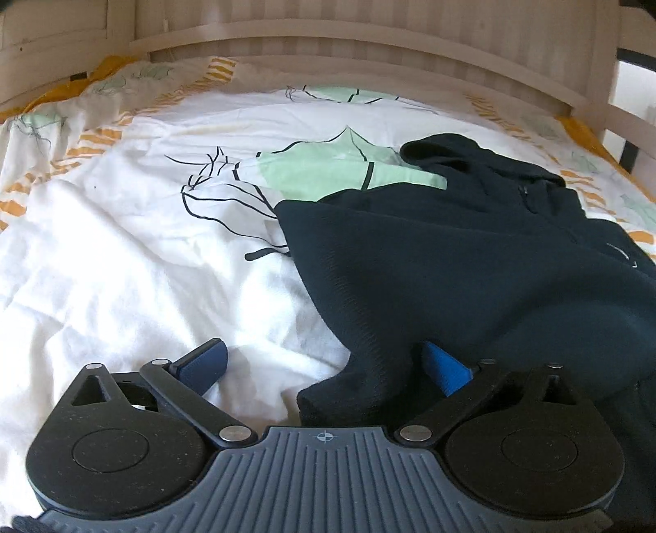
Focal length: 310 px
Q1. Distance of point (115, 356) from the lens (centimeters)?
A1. 11.3 centimeters, roughly.

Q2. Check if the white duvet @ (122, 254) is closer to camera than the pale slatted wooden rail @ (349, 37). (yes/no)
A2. yes

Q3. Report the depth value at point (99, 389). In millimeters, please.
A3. Roughly 74 millimeters.

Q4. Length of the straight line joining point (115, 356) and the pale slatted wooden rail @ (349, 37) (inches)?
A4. I'd say 42.6 inches.

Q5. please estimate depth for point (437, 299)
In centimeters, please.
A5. Depth: 14.3 centimeters.

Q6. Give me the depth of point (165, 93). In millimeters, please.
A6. Around 593 millimeters.

